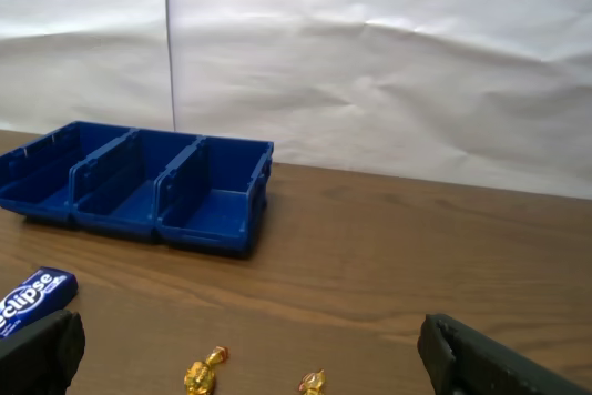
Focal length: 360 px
Question: Which do the jaws come closer to, the blue tray at (142, 183) or the blue candy pack at (41, 295)?
Answer: blue candy pack

